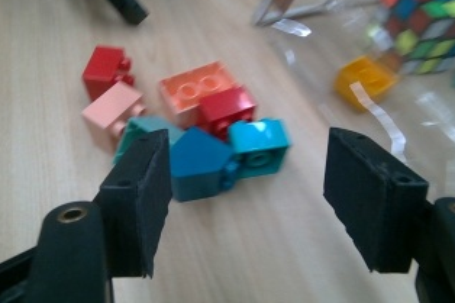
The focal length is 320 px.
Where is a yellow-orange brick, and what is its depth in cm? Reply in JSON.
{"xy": [364, 79], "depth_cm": 23.1}
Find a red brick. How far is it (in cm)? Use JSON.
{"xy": [106, 67], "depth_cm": 20.1}
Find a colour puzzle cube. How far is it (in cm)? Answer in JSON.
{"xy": [435, 23], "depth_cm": 22.0}
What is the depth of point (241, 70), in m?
0.254
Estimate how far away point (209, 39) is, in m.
0.274
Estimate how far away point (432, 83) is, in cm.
26.2
